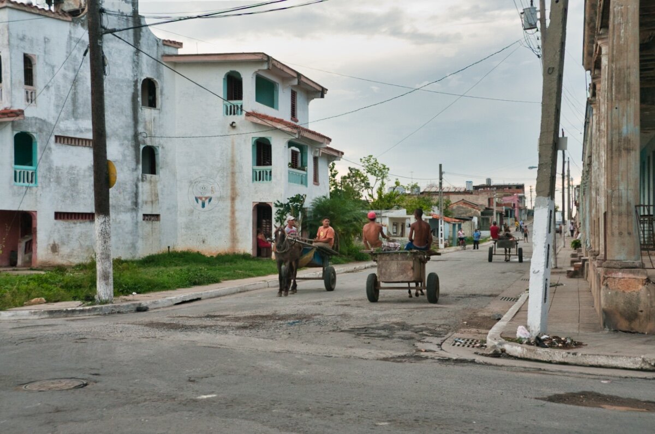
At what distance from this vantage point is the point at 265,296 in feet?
51.2

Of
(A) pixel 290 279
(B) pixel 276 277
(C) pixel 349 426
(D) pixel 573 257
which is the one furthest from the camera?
(D) pixel 573 257

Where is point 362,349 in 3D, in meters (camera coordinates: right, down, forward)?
(0.46, 1.75, 8.41)

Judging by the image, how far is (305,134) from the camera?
2995 centimetres

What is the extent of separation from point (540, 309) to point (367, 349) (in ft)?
7.67

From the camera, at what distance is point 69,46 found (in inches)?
982

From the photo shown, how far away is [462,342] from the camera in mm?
8984

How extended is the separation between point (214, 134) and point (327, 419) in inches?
983

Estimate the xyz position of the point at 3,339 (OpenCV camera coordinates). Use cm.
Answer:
(-468, 177, 914)

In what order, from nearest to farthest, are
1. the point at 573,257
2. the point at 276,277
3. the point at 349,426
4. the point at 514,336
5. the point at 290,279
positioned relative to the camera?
the point at 349,426 < the point at 514,336 < the point at 290,279 < the point at 276,277 < the point at 573,257

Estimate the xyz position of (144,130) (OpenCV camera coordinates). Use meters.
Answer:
(-7.98, -3.77, 27.64)

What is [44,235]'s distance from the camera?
24094 millimetres

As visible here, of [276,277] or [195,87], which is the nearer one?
[276,277]

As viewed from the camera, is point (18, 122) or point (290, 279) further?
point (18, 122)

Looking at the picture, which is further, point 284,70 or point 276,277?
point 284,70

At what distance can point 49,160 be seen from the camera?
24.3 metres

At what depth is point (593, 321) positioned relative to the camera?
33.3ft

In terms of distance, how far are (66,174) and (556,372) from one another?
2205cm

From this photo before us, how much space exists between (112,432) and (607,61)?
940cm

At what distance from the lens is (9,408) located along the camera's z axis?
5.39 metres

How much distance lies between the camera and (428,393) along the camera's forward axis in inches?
233

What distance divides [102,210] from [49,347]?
246 inches

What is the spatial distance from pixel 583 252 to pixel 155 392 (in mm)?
24795
